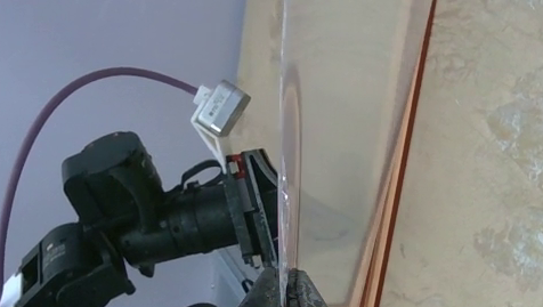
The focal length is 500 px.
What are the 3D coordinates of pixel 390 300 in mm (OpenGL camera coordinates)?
(104, -128, -417)

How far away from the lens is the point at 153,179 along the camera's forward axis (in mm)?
414

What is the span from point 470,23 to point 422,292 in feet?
0.673

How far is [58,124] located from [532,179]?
607 millimetres

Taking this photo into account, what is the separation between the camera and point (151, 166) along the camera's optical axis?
41.6 centimetres

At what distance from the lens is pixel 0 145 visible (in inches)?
26.63

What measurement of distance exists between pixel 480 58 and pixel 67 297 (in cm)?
37.1

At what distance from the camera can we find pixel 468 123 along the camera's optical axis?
1.134ft

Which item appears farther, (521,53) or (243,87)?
(243,87)

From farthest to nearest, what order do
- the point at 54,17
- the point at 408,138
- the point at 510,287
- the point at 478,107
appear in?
the point at 54,17 → the point at 408,138 → the point at 478,107 → the point at 510,287

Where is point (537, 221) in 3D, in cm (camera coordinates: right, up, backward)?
(16.2, -4.2, -29.1)

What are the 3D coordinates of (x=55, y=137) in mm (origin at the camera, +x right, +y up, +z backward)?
(-299, 21, -701)

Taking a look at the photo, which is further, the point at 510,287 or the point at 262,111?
the point at 262,111

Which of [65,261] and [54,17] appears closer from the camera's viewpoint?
[65,261]

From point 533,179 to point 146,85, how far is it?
1.845ft

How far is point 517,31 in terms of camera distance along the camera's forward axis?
1.025 ft

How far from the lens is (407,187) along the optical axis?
0.401m

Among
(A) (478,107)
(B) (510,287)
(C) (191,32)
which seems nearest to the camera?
(B) (510,287)

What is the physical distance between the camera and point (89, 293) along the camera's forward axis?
0.415 m

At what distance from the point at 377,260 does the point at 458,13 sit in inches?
8.34

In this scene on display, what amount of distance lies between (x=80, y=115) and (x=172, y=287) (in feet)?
1.079

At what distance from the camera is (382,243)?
16.64 inches

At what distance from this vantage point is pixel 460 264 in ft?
1.140
